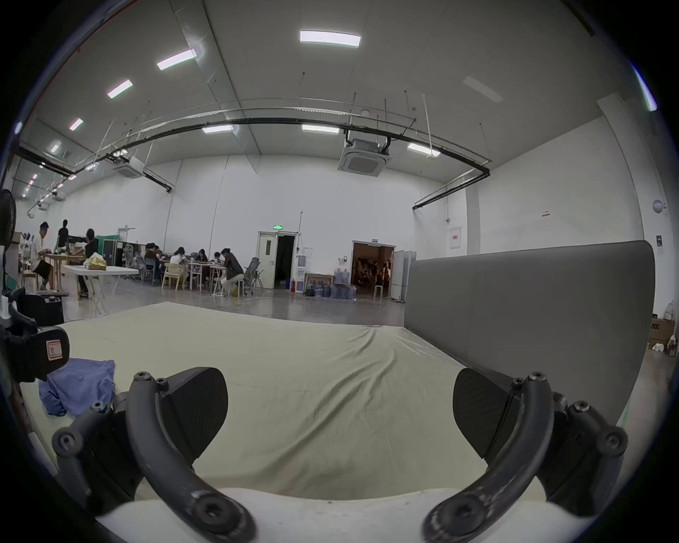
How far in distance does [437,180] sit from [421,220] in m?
2.085

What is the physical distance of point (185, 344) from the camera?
26.92 inches

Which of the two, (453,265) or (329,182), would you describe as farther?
(329,182)

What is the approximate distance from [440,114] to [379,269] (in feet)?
19.652

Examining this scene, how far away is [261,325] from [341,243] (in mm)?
6228

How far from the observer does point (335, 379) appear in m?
0.637

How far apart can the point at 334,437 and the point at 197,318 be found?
3.799 ft

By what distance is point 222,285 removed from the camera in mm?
4238

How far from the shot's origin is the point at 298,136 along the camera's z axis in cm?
572.0

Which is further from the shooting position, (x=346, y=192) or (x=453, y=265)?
(x=346, y=192)

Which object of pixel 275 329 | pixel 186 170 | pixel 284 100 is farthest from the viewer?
pixel 186 170

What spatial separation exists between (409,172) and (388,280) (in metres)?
4.626

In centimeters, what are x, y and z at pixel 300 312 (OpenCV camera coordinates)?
(-79.9, 85.0, 405.4)

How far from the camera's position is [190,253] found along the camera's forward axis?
642.7 centimetres

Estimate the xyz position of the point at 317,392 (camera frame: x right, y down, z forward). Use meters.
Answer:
(-0.068, 0.374, 0.547)

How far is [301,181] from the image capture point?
6.990 m

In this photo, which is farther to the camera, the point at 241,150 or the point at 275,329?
the point at 241,150

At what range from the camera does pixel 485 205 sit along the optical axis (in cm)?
630.4

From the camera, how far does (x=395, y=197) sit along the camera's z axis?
747.7cm

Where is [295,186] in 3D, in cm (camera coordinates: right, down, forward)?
(-162.7, -319.4, 697.2)

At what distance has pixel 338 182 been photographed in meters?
7.173

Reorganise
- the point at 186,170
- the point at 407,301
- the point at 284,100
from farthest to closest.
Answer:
the point at 186,170 > the point at 284,100 > the point at 407,301

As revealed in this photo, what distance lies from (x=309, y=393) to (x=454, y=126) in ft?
21.817
